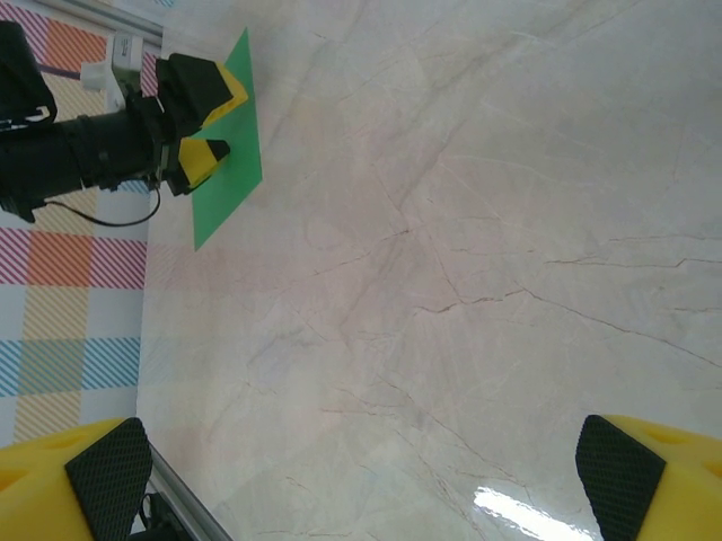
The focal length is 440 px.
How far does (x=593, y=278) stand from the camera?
177 millimetres

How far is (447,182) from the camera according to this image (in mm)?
241

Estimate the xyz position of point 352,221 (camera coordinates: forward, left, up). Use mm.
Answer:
(305, 2, 35)

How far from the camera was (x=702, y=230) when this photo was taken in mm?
150

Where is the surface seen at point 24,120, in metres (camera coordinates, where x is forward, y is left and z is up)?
(0.338, 0.255, 0.117)

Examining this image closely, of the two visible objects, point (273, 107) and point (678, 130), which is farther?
point (273, 107)

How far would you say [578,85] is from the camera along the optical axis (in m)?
0.187

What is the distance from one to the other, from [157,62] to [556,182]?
0.329 metres

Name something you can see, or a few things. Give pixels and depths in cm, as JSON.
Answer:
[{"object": "sheet", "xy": [229, 169], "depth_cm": 48.6}]

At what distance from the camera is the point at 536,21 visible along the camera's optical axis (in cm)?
20.4

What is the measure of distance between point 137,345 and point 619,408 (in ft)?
2.638

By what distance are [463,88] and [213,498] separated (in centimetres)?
45.5

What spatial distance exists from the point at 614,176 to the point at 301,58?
291 mm

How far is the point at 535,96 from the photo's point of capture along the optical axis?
7.96 inches

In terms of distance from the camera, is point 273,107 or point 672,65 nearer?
point 672,65

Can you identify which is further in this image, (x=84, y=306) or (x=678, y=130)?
(x=84, y=306)

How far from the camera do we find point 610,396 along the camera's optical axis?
0.169m

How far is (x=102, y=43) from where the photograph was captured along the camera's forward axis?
2.503ft
